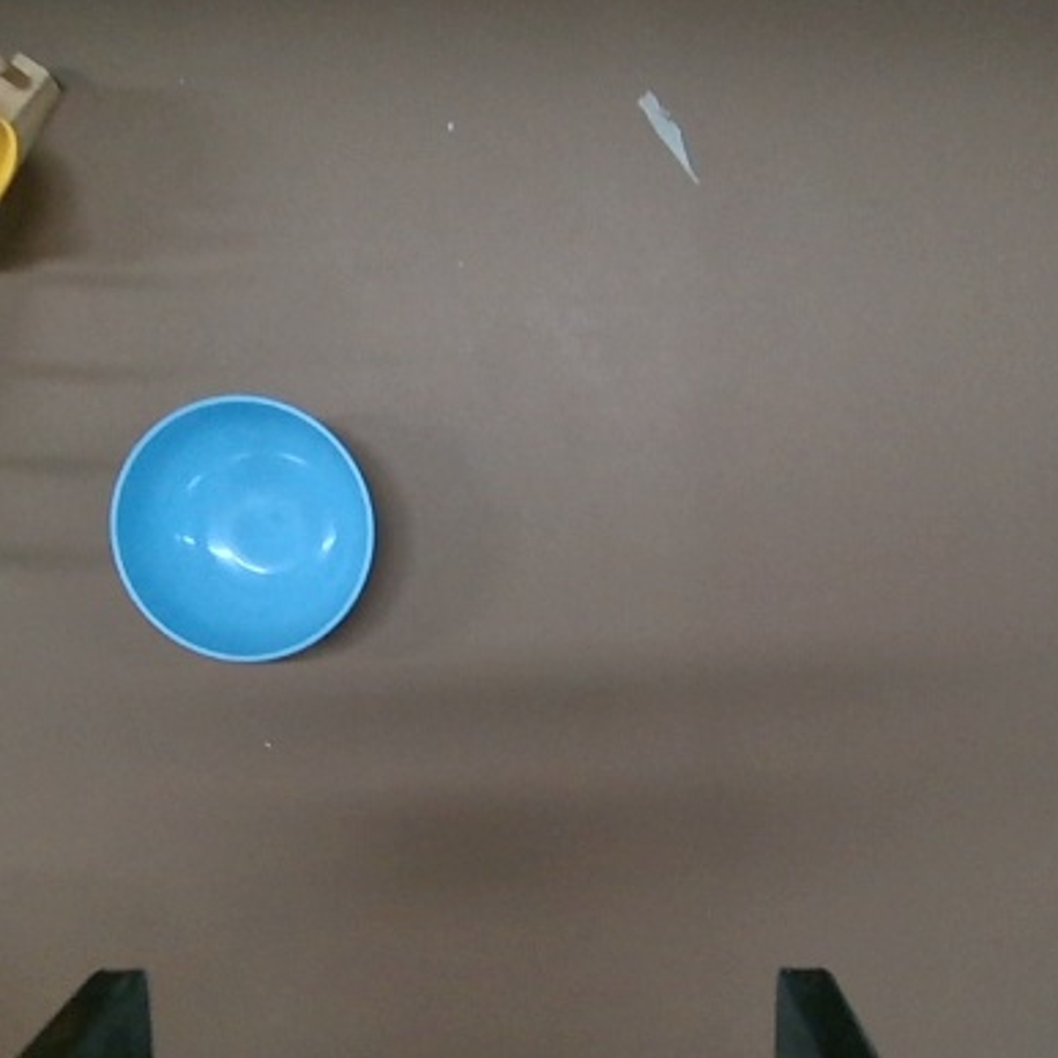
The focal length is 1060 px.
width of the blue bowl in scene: 13.2 cm.
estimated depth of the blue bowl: 57.0 cm.
